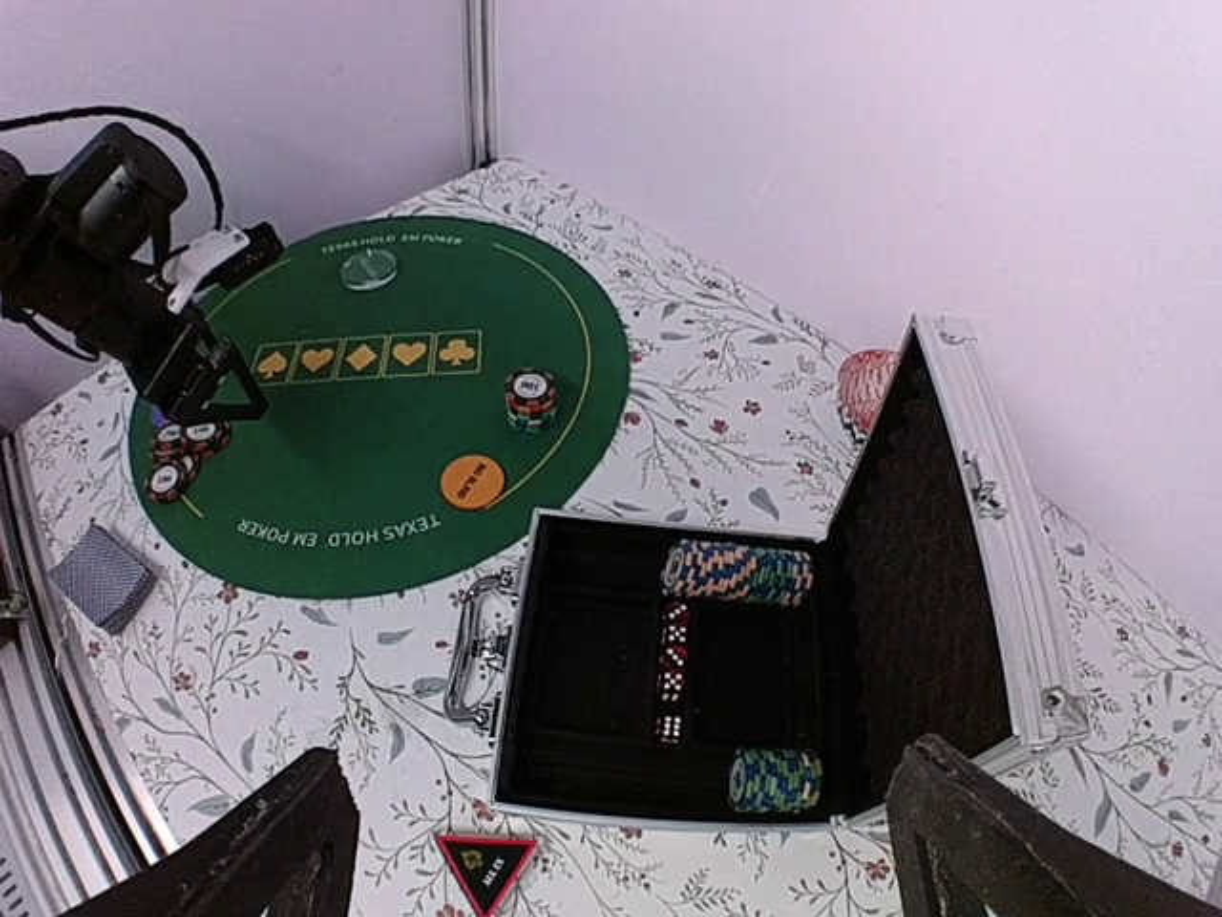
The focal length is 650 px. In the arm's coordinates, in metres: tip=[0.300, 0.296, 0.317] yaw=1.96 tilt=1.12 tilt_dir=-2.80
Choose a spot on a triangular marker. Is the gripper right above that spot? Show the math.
Triangular marker: at (485, 864)
Going straight down, the gripper lands at: (581, 870)
Error right in the picture: about -0.056 m
Error up in the picture: about 0.001 m
Picture right, in the arm's axes = (cos(yaw), sin(yaw)) = (cos(1.96), sin(1.96)) = (-0.379, 0.925)
Picture up, in the arm's axes = (-sin(yaw), cos(yaw)) = (-0.925, -0.379)
Move = error right * picture right + error up * picture up = -0.056 * (-0.379, 0.925) + 0.001 * (-0.925, -0.379) = (0.020, -0.052) m
New position = tip + move = (0.300, 0.296) + (0.020, -0.052) = (0.320, 0.244) m
Length of the move = sqrt(0.020^2 + (-0.052)^2) = 0.056 m
Lined up (within 0.02 m)? 0.056 >= 0.02, so no
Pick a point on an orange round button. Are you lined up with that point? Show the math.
Orange round button: at (472, 478)
Going straight down, the gripper lands at: (581, 870)
Error right in the picture: about -0.086 m
Error up in the picture: about 0.278 m
Picture right, in the arm's axes = (cos(yaw), sin(yaw)) = (cos(1.96), sin(1.96)) = (-0.379, 0.925)
Picture up, in the arm's axes = (-sin(yaw), cos(yaw)) = (-0.925, -0.379)
Move = error right * picture right + error up * picture up = -0.086 * (-0.379, 0.925) + 0.278 * (-0.925, -0.379) = (-0.225, -0.185) m
New position = tip + move = (0.300, 0.296) + (-0.225, -0.185) = (0.075, 0.111) m
Length of the move = sqrt((-0.225)^2 + (-0.185)^2) = 0.291 m
Lined up (within 0.02 m)? 0.291 >= 0.02, so no
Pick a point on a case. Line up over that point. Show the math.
Case: at (930, 629)
Going straight down, the gripper lands at: (581, 870)
Error right in the picture: about 0.157 m
Error up in the picture: about 0.087 m
Picture right, in the arm's axes = (cos(yaw), sin(yaw)) = (cos(1.96), sin(1.96)) = (-0.379, 0.925)
Picture up, in the arm's axes = (-sin(yaw), cos(yaw)) = (-0.925, -0.379)
Move = error right * picture right + error up * picture up = 0.157 * (-0.379, 0.925) + 0.087 * (-0.925, -0.379) = (-0.140, 0.112) m
New position = tip + move = (0.300, 0.296) + (-0.140, 0.112) = (0.160, 0.408) m
Length of the move = sqrt((-0.140)^2 + 0.112^2) = 0.179 m
Already lined up (within 0.02 m)? 0.179 >= 0.02, so no
